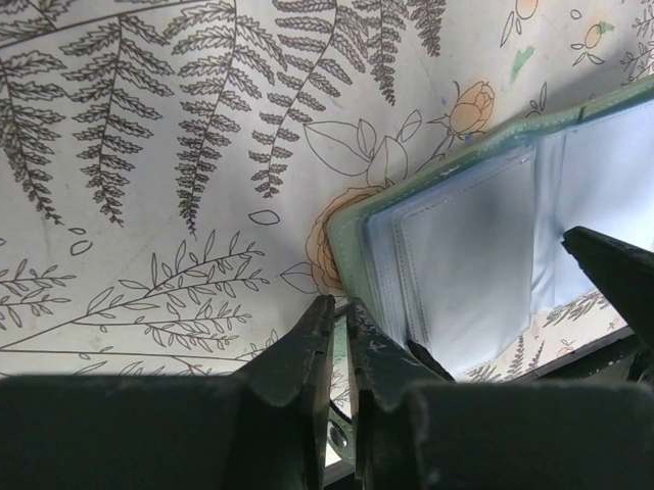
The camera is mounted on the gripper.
**Question:** Report the depth difference of the spot at (389, 87) with respect to the spot at (174, 36).
(A) 0.065 m (B) 0.030 m
**Answer:** B

**Question:** how far away is the spot at (343, 144) from the camera in this shot
(A) 0.240 m (B) 0.126 m (C) 0.067 m
**Answer:** B

**Question:** How far away from the viewer does the spot at (271, 86) sit?
(A) 0.161 m (B) 0.110 m
**Answer:** B

**Question:** is the spot at (385, 92) further away than 0.2 m from cam
(A) Yes (B) No
**Answer:** B

**Question:** How far off is the spot at (385, 92) from the spot at (343, 144)?
(A) 0.073 m (B) 0.037 m (C) 0.019 m
**Answer:** C

**Question:** Guess how far the spot at (261, 205) is from the lens.
(A) 0.123 m (B) 0.174 m
**Answer:** A

